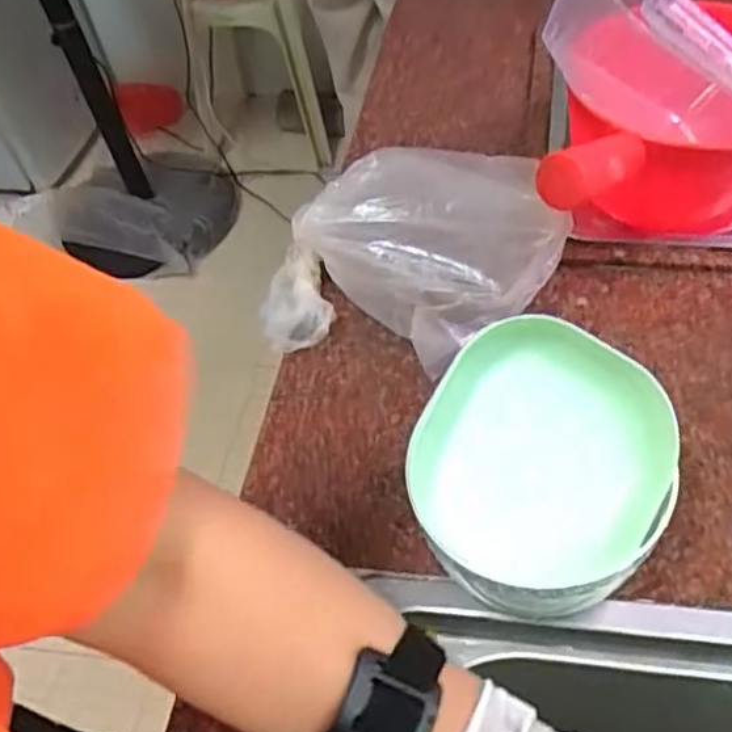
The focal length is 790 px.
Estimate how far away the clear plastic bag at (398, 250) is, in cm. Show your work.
Edge pixels: (279, 267), (556, 267)
True size ≈ 20.1 cm
Size in the image = 556 − 279 = 277 px
Distance = focal length × true size ÷ size in the image = 790 × 20.1 ÷ 277 = 57.3 cm
